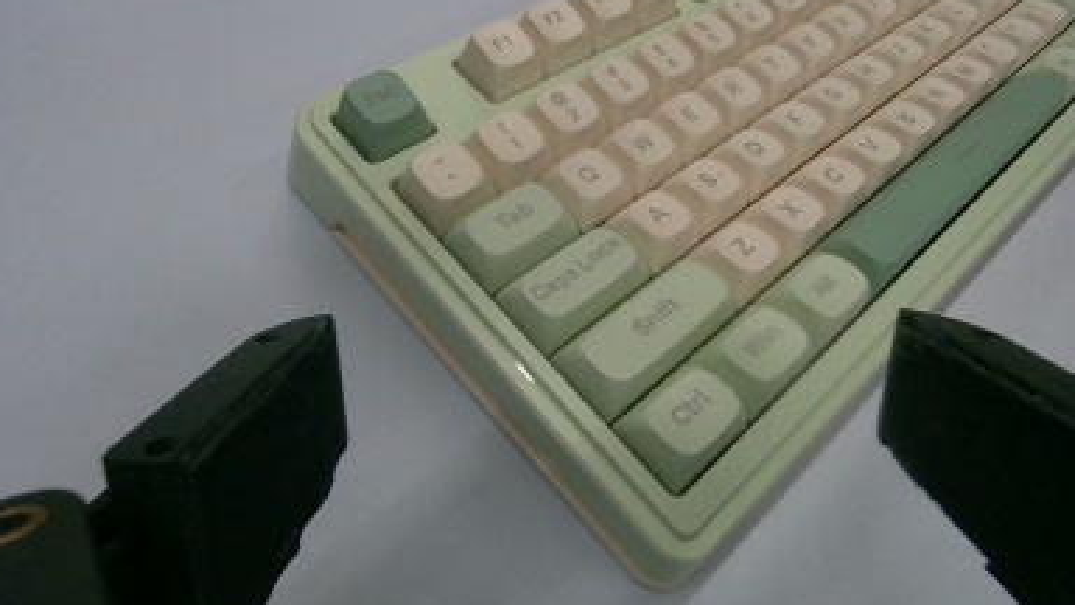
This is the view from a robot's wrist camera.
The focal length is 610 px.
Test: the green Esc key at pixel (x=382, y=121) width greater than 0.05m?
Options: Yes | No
No
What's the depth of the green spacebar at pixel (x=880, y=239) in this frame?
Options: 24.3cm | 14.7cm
14.7cm
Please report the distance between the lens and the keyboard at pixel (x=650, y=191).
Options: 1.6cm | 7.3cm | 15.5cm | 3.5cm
15.5cm
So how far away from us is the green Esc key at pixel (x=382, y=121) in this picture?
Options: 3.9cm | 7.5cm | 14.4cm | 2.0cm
14.4cm
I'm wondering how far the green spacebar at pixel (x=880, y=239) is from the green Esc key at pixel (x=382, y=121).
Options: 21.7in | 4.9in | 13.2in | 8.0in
4.9in
